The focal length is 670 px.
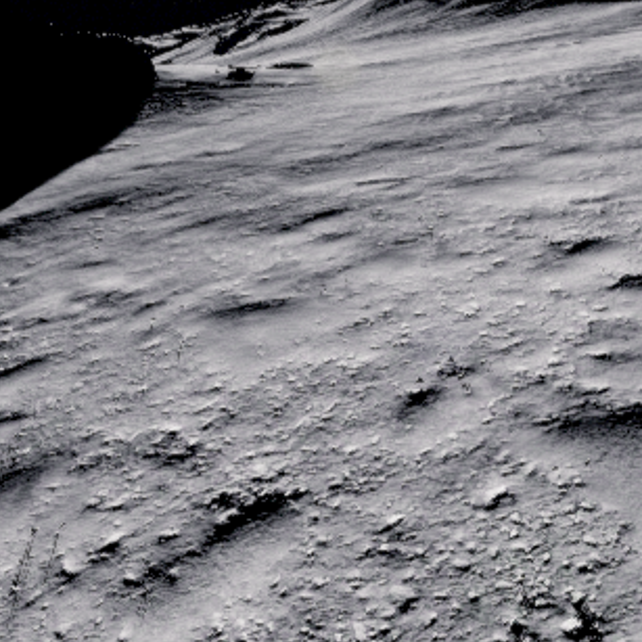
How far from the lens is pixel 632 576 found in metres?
3.21

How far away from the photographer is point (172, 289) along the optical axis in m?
8.26

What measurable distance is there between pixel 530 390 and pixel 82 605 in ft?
9.55

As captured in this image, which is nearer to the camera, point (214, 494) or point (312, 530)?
point (312, 530)

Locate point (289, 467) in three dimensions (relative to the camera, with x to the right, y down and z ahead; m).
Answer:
(-0.18, 0.89, 4.63)

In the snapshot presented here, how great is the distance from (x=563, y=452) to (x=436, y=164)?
756 centimetres

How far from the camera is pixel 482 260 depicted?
6737 mm

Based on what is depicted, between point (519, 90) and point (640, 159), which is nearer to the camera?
point (640, 159)

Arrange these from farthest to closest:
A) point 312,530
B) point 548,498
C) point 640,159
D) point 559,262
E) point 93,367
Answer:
point 640,159 > point 93,367 > point 559,262 > point 312,530 > point 548,498

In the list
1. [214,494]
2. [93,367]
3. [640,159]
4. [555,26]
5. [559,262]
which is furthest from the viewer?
[555,26]

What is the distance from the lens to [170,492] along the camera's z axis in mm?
4789

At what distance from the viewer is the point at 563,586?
3283mm

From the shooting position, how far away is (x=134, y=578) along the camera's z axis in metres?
4.20

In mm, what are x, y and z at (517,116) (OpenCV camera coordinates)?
(4020, -4194, 12840)

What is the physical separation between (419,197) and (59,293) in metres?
4.97

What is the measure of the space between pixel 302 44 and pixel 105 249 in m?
57.4

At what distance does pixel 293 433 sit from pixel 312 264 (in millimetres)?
3260

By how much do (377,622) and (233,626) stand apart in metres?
0.73

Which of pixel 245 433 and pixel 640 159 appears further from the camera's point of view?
pixel 640 159

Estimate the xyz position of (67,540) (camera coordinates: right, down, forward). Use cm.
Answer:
(-154, 129, 469)

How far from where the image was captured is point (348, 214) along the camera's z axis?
9244 mm

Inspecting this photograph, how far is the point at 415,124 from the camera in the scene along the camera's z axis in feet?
46.8

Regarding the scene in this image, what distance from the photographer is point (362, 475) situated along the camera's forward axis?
4.33 metres
